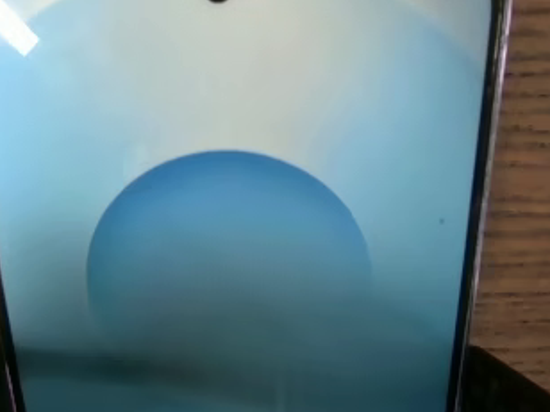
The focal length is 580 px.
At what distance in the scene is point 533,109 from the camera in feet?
0.281

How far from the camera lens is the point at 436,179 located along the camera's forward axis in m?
0.080

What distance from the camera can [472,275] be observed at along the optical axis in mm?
88

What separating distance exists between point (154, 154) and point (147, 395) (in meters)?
0.039

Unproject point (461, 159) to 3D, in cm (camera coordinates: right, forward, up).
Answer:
(2.5, 7.9, 0.6)

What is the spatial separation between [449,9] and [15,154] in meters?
0.059

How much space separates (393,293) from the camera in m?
0.085

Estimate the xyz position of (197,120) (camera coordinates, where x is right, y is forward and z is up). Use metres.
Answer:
(-0.010, 0.074, 0.011)

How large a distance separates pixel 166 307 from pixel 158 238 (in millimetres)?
11

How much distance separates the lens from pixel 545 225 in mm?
93

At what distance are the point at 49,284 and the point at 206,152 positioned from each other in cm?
3.0

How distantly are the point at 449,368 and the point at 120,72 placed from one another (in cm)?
6.5

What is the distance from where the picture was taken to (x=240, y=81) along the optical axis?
0.238 ft

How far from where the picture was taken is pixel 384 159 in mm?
78

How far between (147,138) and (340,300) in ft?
0.118

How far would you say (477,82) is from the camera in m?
0.075

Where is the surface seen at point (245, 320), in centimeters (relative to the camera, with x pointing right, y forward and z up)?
(-0.4, 8.5, -1.7)

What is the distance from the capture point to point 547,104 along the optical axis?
0.282 ft
